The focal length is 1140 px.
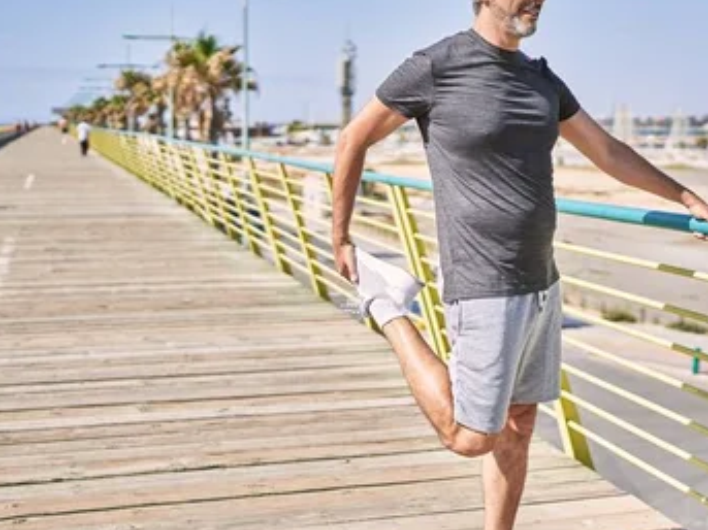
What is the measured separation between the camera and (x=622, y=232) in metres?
77.2

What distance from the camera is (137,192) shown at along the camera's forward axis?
23.5 metres

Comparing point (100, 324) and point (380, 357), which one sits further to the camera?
point (100, 324)

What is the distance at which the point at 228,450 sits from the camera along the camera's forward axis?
5.00 meters

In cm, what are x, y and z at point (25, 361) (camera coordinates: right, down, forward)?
(-192, 57, 691)

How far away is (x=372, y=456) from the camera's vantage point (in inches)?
191

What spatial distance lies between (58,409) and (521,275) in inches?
135

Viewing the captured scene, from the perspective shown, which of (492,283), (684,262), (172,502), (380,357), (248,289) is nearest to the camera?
(492,283)

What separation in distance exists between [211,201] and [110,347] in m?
9.41

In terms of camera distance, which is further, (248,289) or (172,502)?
(248,289)

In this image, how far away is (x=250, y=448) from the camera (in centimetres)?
502

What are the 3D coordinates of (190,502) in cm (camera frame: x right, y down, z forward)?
(-60, 88, 431)

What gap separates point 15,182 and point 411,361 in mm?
25881

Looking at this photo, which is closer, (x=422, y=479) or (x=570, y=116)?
(x=570, y=116)

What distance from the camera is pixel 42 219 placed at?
17258 millimetres

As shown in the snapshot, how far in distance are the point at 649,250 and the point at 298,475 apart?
208ft

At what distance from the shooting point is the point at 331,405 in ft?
18.9

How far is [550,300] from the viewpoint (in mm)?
3117

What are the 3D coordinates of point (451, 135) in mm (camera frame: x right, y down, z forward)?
(247, -331, 2907)

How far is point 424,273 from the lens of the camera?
6299mm

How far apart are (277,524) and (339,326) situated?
3.91 meters

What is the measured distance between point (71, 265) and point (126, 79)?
63.7 metres

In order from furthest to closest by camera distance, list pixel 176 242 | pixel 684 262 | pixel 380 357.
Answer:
pixel 684 262 → pixel 176 242 → pixel 380 357
